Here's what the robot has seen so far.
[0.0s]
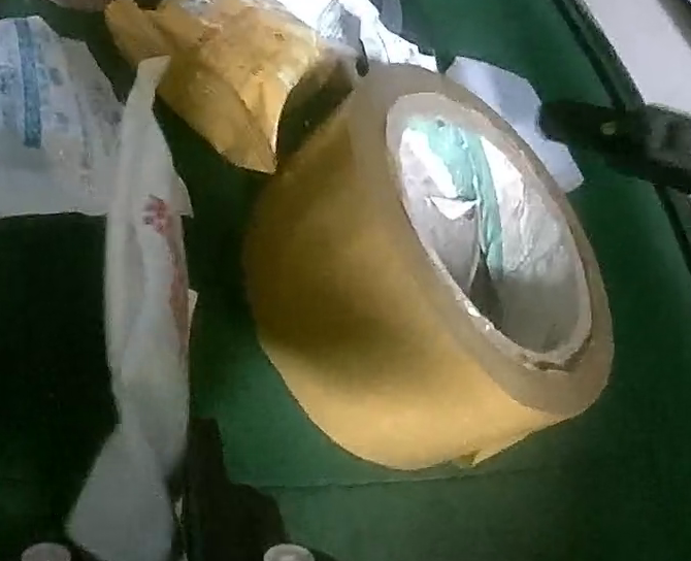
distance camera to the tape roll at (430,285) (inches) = 5.4
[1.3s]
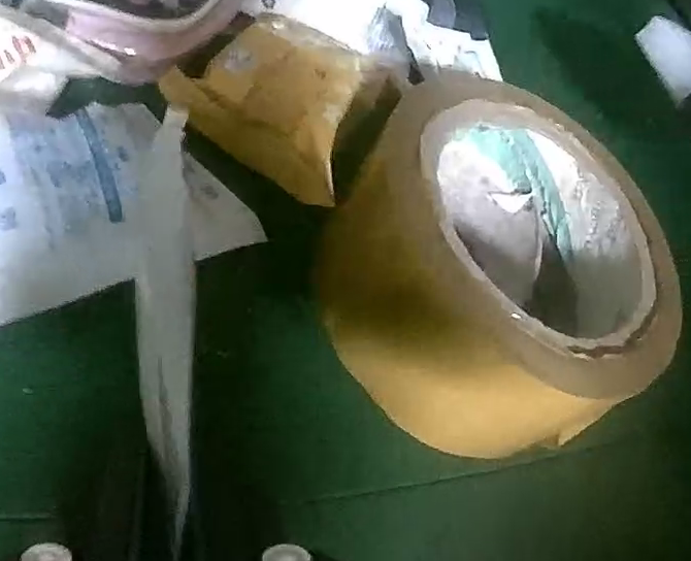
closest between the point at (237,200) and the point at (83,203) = point at (83,203)
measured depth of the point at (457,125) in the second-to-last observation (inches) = 7.4
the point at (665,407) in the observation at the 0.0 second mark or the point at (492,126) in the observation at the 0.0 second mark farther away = point at (665,407) in the observation at the 0.0 second mark
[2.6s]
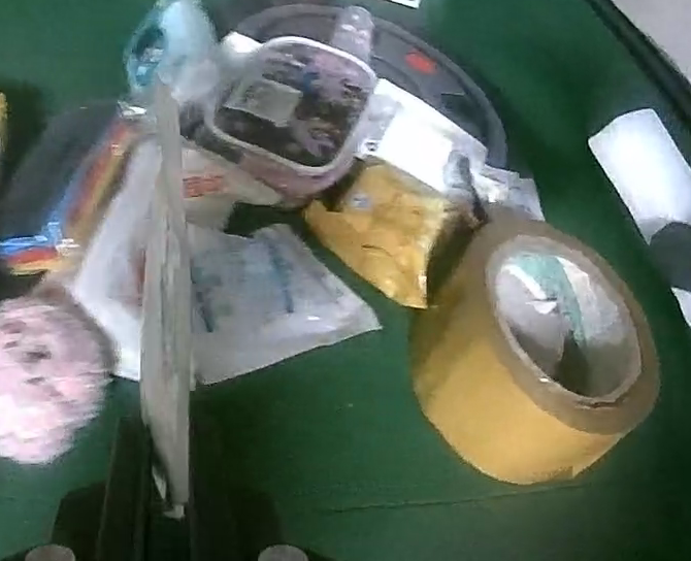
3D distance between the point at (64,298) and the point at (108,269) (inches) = 0.7
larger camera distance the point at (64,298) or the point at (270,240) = point at (270,240)
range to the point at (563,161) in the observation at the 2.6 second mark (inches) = 17.3
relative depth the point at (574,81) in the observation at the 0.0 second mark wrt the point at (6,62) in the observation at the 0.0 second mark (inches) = 14.7
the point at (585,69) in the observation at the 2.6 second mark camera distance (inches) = 22.6
